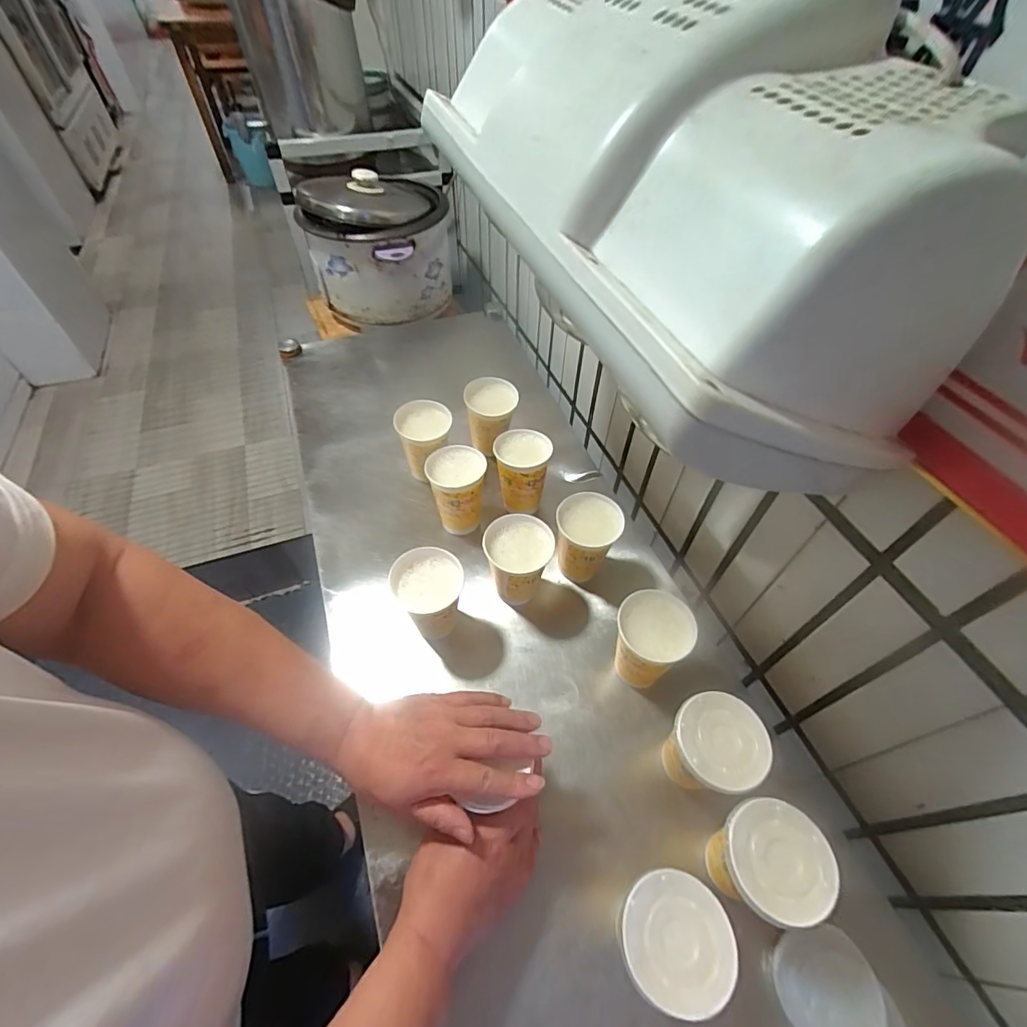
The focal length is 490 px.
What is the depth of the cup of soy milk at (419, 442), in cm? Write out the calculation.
Opposite edges: (422, 399), (422, 482)
Actual size ≈ 11.8 cm
Size in pixels = 482 - 399 = 83 px
Depth = focal length * actual size / size in pixels = 490 * 11.8 / 83 = 69.7 cm
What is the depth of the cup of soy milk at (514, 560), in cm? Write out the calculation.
Opposite edges: (518, 513), (518, 607)
Actual size ≈ 11.2 cm
Size in pixels = 607 - 513 = 94 px
Depth = focal length * actual size / size in pixels = 490 * 11.2 / 94 = 58.4 cm
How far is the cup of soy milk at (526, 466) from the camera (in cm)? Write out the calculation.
Opposite edges: (523, 428), (523, 514)
Actual size ≈ 11.9 cm
Size in pixels = 514 - 428 = 86 px
Depth = focal length * actual size / size in pixels = 490 * 11.9 / 86 = 67.8 cm
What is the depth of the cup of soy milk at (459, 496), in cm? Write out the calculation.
Opposite edges: (455, 445), (455, 536)
Actual size ≈ 12.2 cm
Size in pixels = 536 - 445 = 91 px
Depth = focal length * actual size / size in pixels = 490 * 12.2 / 91 = 65.7 cm
